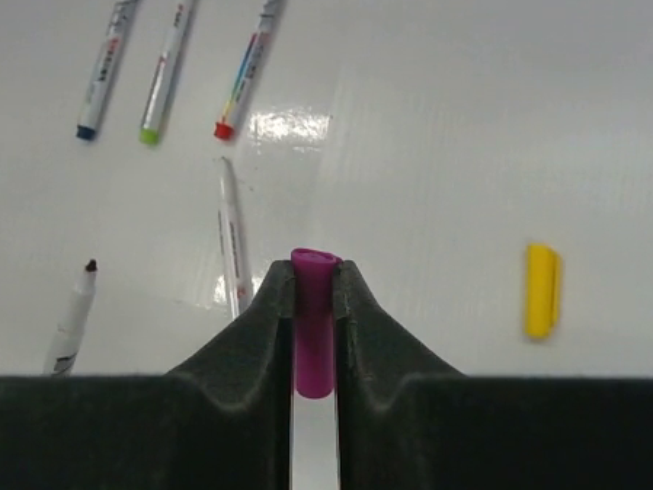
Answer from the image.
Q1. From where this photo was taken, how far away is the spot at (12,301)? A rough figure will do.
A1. 36 centimetres

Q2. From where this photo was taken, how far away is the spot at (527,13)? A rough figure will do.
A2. 28 centimetres

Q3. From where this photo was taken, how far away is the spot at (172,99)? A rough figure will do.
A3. 34 centimetres

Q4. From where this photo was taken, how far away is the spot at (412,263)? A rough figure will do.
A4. 28 centimetres

